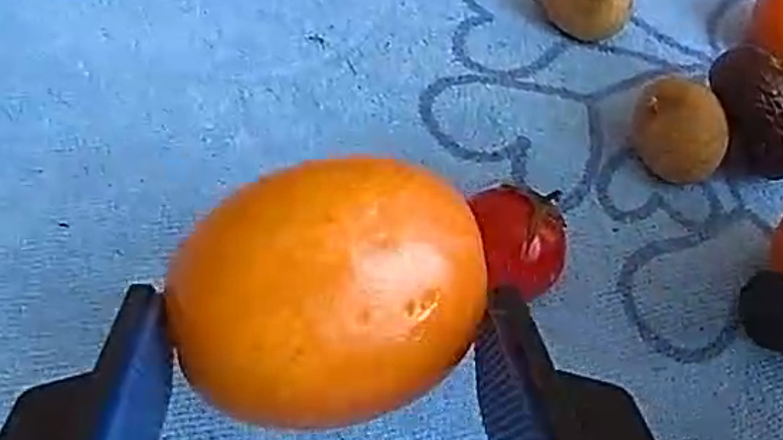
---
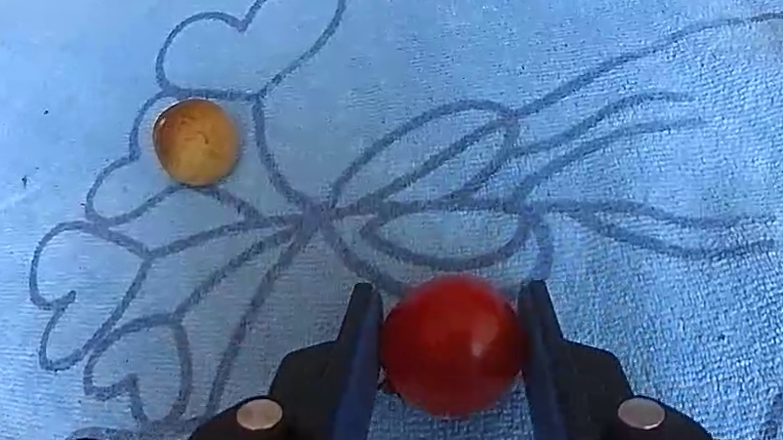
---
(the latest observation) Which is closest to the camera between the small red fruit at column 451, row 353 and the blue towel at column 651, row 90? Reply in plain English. The small red fruit is closer to the camera.
